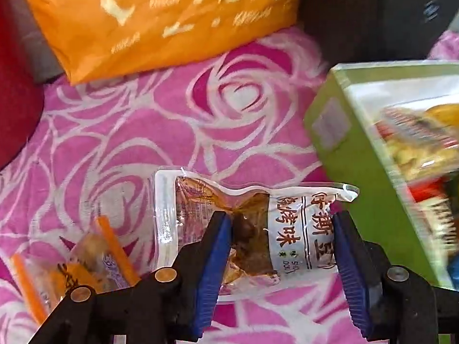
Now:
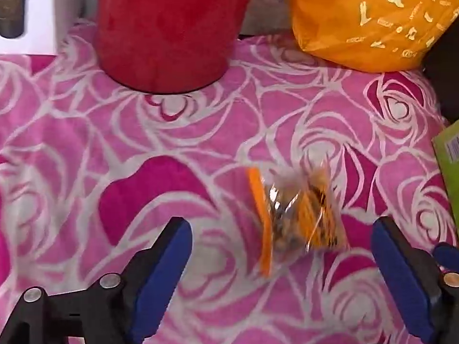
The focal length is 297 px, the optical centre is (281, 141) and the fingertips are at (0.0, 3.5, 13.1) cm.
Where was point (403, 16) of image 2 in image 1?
out of view
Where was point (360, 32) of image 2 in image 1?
[127, 31]
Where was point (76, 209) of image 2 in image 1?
out of view
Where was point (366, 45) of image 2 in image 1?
[152, 40]
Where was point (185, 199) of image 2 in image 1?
out of view
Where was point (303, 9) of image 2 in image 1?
[49, 40]
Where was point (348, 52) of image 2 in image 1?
[134, 58]
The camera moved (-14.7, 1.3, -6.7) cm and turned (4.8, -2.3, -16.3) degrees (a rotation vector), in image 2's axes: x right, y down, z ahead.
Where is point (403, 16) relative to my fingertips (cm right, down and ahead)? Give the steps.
Match in image 1: out of view, so can't triangulate
Depth ≈ 26.6 cm
Right of the camera ≈ 12.4 cm
Down from the camera ≈ -12.7 cm
Offset = (right, down, depth) - fingertips = (12.4, -12.7, 26.6) - (0.0, 3.5, 13.1) = (12.4, -16.2, 13.5) cm
Between the fingers? no
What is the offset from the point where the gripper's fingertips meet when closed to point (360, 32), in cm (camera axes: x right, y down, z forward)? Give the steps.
Match in image 1: (127, 31)
Lens distortion: too large to triangulate
Depth ≈ 25.3 cm
Right of the camera ≈ 7.2 cm
Down from the camera ≈ -10.0 cm
Offset = (right, down, depth) - fingertips = (7.2, -10.0, 25.3) - (0.0, 3.5, 13.1) = (7.2, -13.5, 12.2) cm
Between the fingers? no
